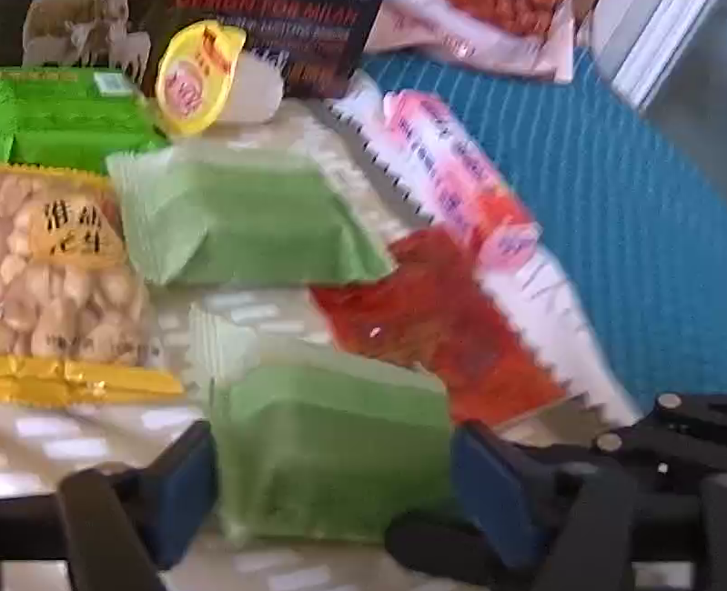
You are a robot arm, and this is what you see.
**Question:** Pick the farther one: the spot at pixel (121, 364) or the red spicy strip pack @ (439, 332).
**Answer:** the red spicy strip pack @ (439, 332)

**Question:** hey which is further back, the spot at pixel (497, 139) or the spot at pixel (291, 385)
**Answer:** the spot at pixel (497, 139)

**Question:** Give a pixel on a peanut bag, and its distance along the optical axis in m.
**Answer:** (43, 273), 0.17 meters

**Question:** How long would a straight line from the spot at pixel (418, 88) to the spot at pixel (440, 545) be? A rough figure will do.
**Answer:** 0.31 meters

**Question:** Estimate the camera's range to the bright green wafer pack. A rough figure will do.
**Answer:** 0.22 meters

